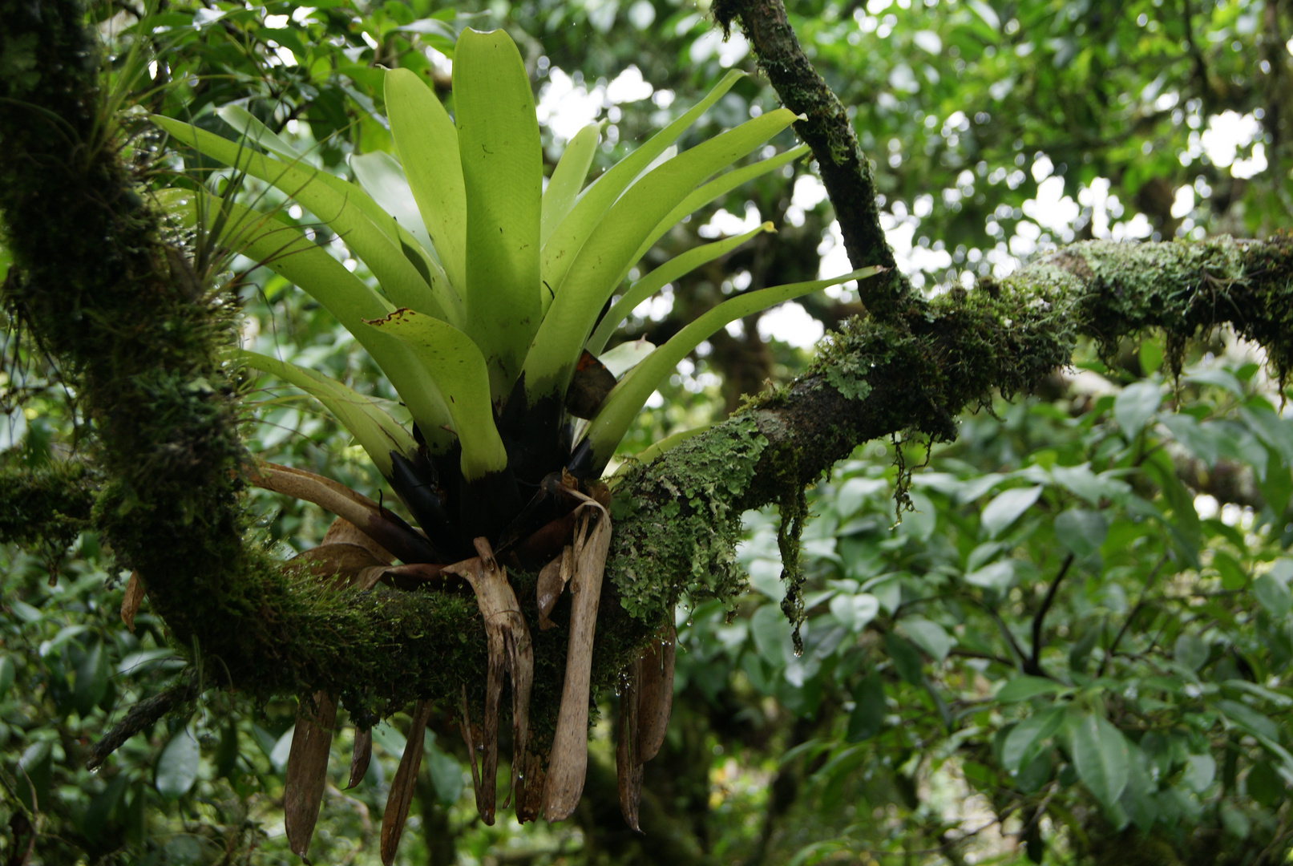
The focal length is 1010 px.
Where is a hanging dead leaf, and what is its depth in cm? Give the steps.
Position in the image: (577, 662)
Opposite edges: (559, 819), (595, 502)
Span in pixels = √((595 − 559)² + (819 − 502)²) = 319 px
Physical span ≈ 19.3 cm
Distance = focal length × physical span ÷ span in pixels = 1010 × 19.3 ÷ 319 = 61.1 cm
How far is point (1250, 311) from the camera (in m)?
0.919
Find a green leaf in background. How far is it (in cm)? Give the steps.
Position in the image: (1099, 756)
Opposite edges: (1086, 712), (1113, 806)
Span in pixels = √((1113 − 1086)² + (806 − 712)²) = 98 px
Physical span ≈ 10.5 cm
Distance = focal length × physical span ÷ span in pixels = 1010 × 10.5 ÷ 98 = 108.2 cm
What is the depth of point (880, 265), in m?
0.794
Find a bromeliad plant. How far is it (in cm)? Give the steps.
Position in the image: (493, 314)
Opposite edges: (461, 43), (558, 812)
Span in pixels = √((558 − 461)² + (812 − 43)²) = 775 px
Physical span ≈ 54.3 cm
Distance = focal length × physical span ÷ span in pixels = 1010 × 54.3 ÷ 775 = 70.8 cm
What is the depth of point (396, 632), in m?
0.622
